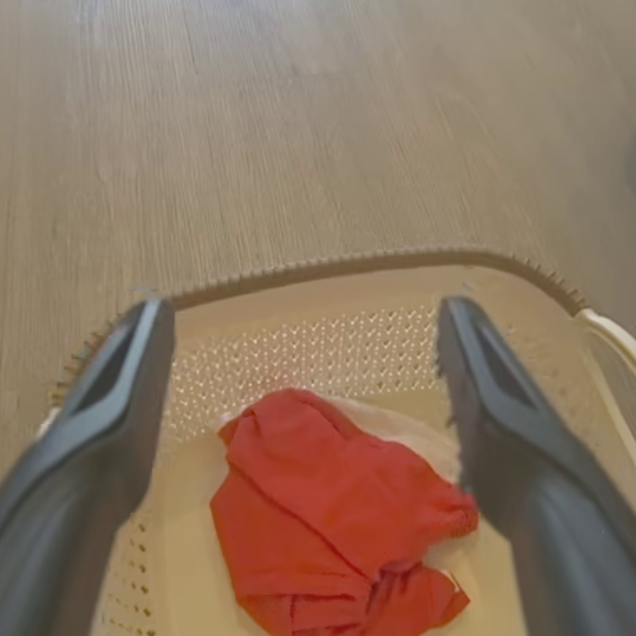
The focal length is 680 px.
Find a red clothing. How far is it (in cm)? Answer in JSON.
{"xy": [333, 502], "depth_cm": 40.5}
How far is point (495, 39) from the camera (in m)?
0.78
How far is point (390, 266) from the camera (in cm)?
39.6
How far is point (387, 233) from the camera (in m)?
0.60
